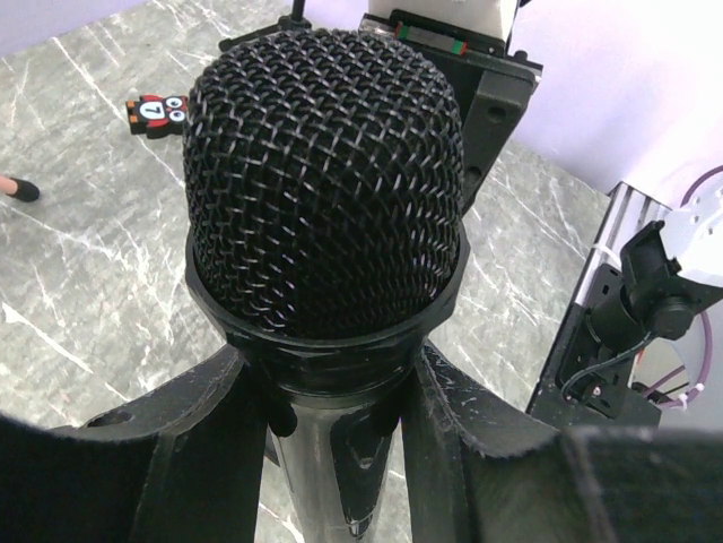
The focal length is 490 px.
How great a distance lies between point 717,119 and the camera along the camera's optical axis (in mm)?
617

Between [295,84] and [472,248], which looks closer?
[295,84]

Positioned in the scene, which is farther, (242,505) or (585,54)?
(585,54)

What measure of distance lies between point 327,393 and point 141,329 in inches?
14.96

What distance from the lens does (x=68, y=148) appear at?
0.52 m

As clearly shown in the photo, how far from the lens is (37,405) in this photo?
371 mm

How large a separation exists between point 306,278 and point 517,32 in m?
0.71

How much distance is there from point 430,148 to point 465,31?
15.6 centimetres

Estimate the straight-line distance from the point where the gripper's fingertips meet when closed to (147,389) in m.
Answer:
0.31

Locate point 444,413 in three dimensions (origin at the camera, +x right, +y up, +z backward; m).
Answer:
(0.014, -0.023, -0.080)

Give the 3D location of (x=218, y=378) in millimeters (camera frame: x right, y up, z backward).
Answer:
(-29, -21, -97)

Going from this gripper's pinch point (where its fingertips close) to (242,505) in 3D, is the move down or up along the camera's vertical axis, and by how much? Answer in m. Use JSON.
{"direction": "down", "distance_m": 0.027}

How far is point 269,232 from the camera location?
70 mm

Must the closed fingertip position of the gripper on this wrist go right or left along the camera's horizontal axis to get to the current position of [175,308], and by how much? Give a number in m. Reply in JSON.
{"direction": "left", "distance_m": 0.164}

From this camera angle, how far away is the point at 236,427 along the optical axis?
90mm

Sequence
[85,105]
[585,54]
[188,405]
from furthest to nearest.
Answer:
[585,54], [85,105], [188,405]

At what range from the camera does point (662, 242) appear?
0.43 meters

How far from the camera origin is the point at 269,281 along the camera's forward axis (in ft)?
0.24

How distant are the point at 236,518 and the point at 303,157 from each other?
6.8 cm

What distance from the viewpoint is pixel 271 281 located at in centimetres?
7.4

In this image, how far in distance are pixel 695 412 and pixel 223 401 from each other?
59.1cm

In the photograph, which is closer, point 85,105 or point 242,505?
point 242,505

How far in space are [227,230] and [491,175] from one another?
0.64m

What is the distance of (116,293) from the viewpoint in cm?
43.9

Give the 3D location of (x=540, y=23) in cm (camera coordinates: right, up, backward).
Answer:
(23.8, 32.9, -64.6)

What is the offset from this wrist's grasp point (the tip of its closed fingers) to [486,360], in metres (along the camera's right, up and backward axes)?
(0.133, -0.072, -0.346)

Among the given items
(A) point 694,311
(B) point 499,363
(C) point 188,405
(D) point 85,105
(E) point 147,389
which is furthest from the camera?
(D) point 85,105
